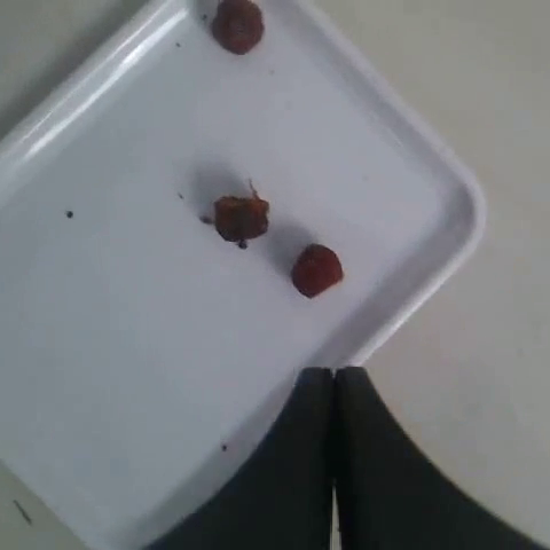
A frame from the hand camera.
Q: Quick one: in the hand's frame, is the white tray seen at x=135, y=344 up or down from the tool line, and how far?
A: The gripper's vertical error to the white tray seen at x=135, y=344, expressed in its own frame, is 6.8 centimetres down.
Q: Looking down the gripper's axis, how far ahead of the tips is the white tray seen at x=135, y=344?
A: 15.0 centimetres.
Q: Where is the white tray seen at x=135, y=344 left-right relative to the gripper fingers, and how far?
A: For the white tray seen at x=135, y=344: 9.6 centimetres to the left.
